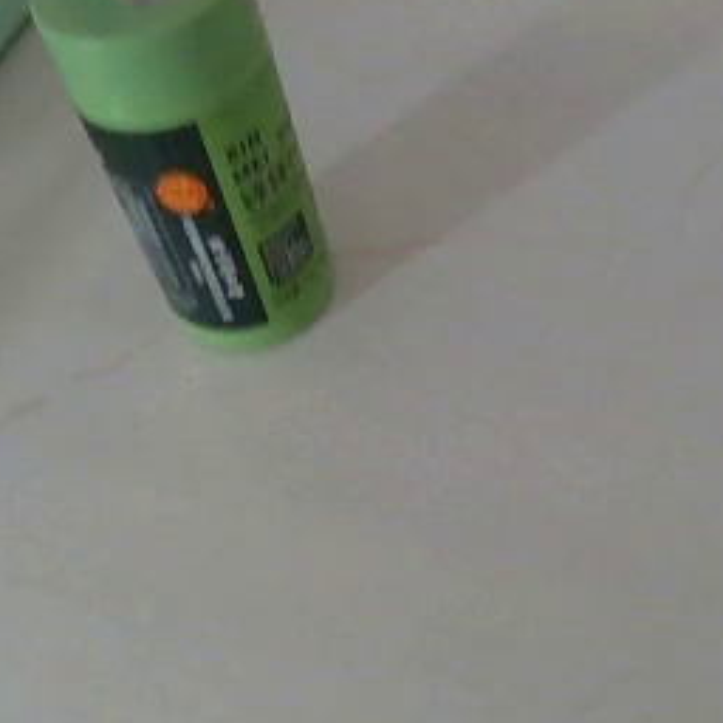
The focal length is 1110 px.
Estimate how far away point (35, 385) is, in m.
0.325
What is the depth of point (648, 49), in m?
0.382
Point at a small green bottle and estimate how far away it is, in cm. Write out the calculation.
Position in the image: (190, 139)
Opposite edges: (103, 164), (286, 103)
Apparent span = √((286 − 103)² + (164 − 103)²) = 193 px
True span ≈ 4.7 cm
Distance from the camera = focal length × true span / apparent span = 1110 × 4.7 / 193 = 27.0 cm
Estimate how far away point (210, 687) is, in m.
0.264
